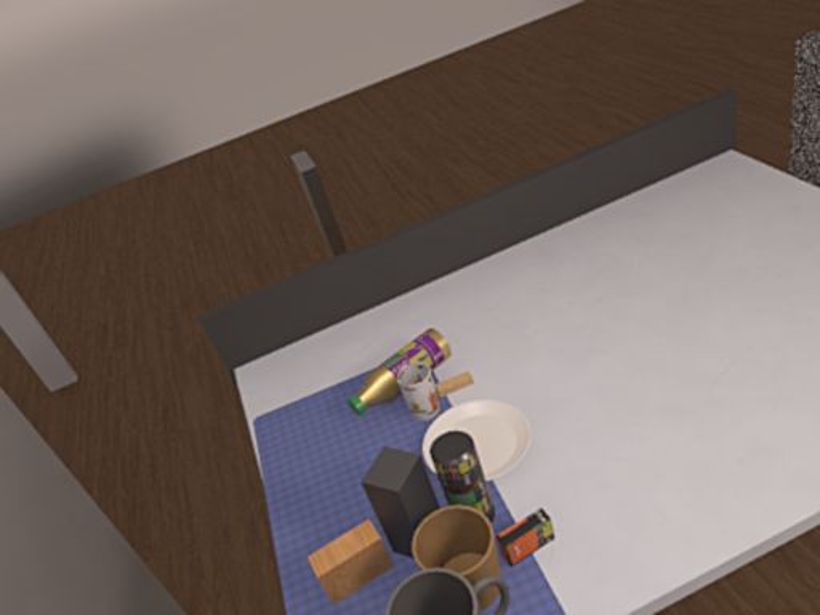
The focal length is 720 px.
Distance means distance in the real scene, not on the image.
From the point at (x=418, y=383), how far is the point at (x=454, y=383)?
90 millimetres.

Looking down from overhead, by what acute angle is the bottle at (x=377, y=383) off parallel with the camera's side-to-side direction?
39°.

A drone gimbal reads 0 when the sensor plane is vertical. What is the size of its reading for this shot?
35°.

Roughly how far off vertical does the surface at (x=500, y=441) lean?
90°.

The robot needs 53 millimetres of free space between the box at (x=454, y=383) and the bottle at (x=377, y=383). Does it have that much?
No.

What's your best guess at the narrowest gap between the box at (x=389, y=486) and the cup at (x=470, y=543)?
13 millimetres.

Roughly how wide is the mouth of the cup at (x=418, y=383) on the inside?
47 millimetres.

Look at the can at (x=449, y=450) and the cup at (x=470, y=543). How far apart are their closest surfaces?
19 millimetres.

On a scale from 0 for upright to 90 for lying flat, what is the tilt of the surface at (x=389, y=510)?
0°.

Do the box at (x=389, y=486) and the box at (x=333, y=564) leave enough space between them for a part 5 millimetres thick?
Yes.

